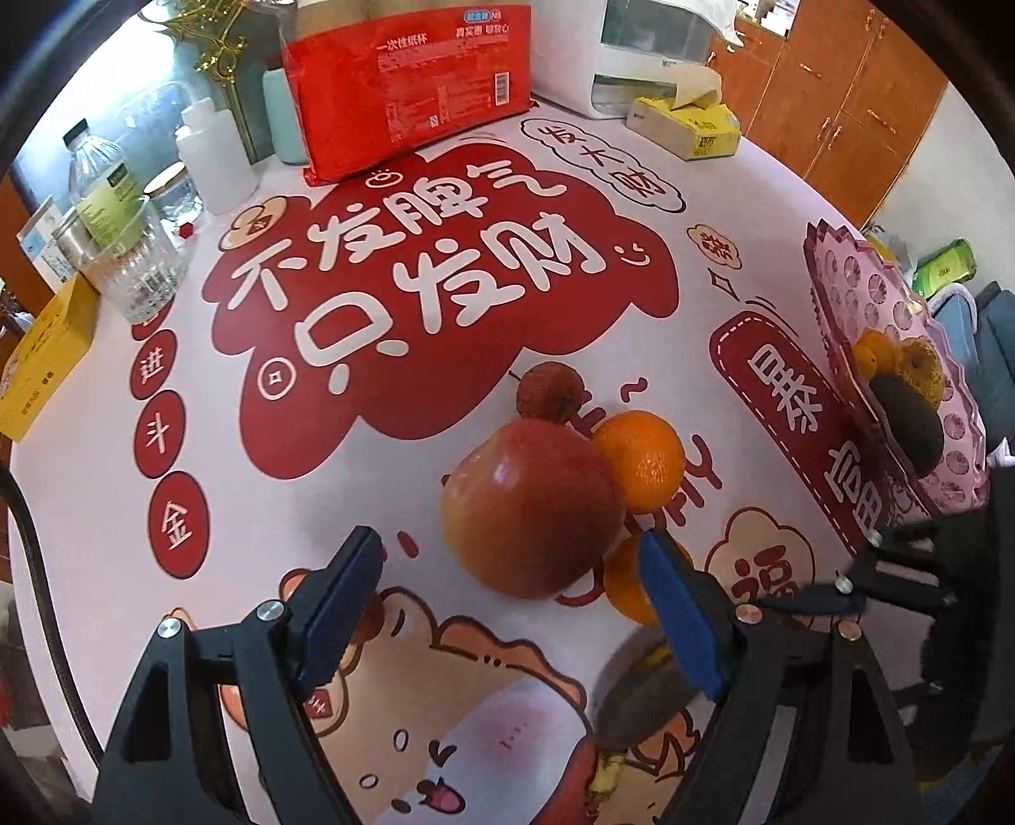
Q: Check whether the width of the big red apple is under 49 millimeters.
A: No
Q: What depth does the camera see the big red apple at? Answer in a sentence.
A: By my estimate, the big red apple is 119 millimeters from the camera.
